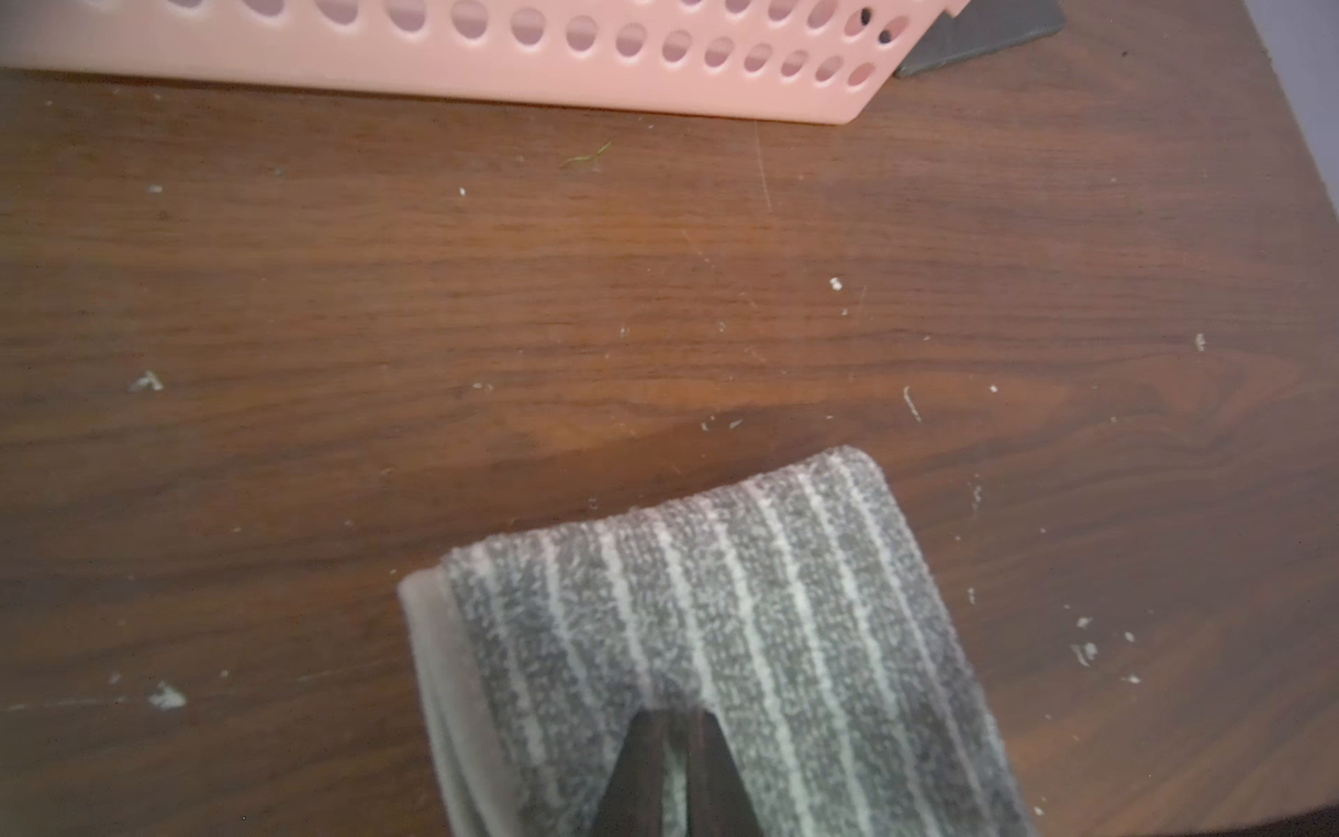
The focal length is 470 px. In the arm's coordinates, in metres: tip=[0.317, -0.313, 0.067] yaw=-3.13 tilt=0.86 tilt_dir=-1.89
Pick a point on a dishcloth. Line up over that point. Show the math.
Dishcloth: at (724, 580)
Spot straight below the gripper: (669, 708)
Gap right in the image ~ 0.011 m
Gap up in the image ~ 0.024 m
Image right, in the arm's axes = (cos(yaw), sin(yaw)) = (cos(-3.13), sin(-3.13)) = (-1.000, -0.012)
Image up, in the arm's axes = (-sin(yaw), cos(yaw)) = (0.012, -1.000)
Move = gap right * image right + gap up * image up = 0.011 * (-1.000, -0.012) + 0.024 * (0.012, -1.000) = (-0.011, -0.024) m
Target = tip + move = (0.317, -0.313) + (-0.011, -0.024) = (0.306, -0.337) m
Distance to move = sqrt((-0.011)**2 + (-0.024)**2) = 0.026 m
Lined up to begin with (within 0.02 m)? 0.026 >= 0.02, so no
